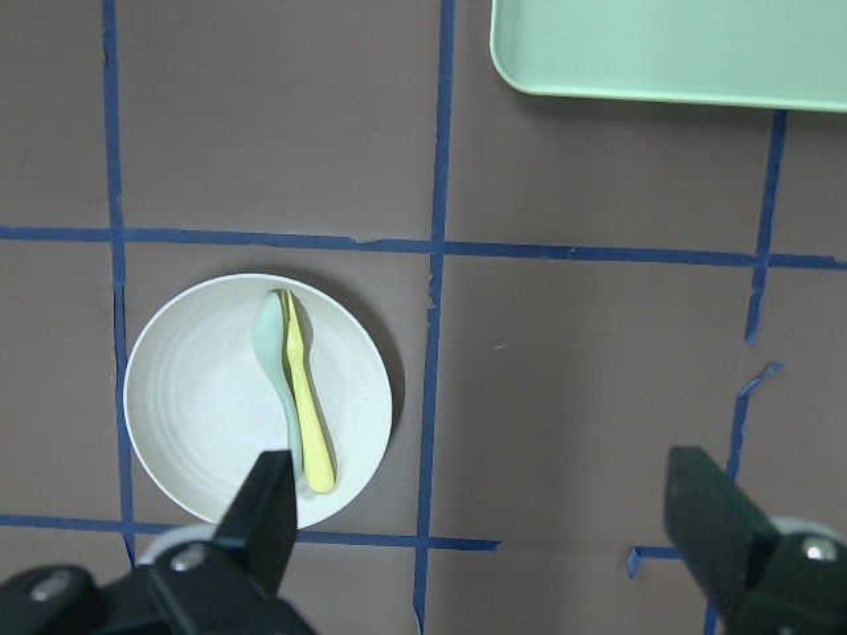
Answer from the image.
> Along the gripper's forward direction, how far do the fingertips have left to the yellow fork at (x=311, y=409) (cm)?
29.7
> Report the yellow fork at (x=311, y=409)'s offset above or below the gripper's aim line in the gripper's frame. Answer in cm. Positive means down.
9.6
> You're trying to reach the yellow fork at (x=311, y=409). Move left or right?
left
